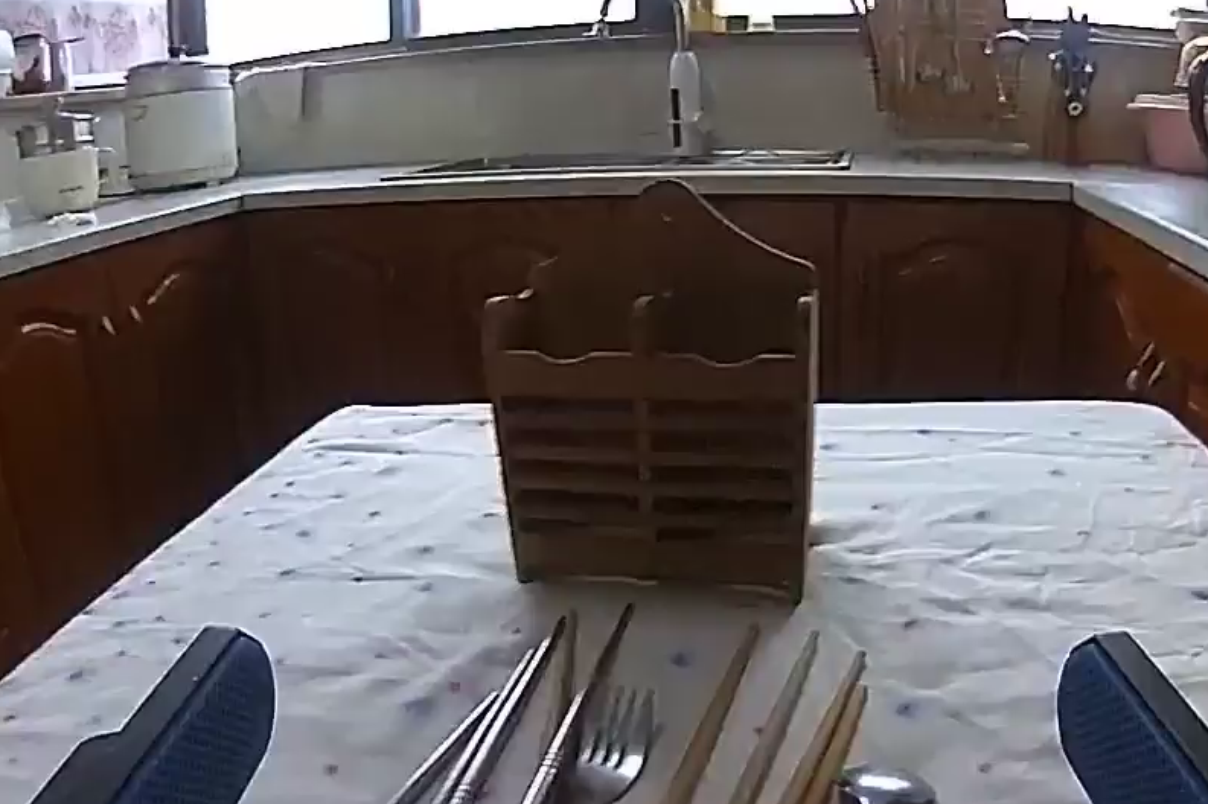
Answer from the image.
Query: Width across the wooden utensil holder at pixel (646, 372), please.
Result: 145 mm
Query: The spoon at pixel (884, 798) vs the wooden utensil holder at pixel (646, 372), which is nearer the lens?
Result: The spoon
